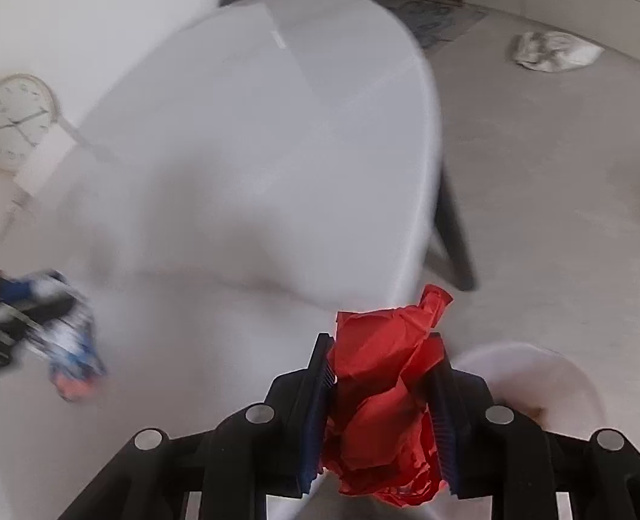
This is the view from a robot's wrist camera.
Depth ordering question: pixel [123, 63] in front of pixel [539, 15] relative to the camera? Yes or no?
yes
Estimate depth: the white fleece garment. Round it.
can't see any white fleece garment
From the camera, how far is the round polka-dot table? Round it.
no round polka-dot table in this image
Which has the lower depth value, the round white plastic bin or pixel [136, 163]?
the round white plastic bin
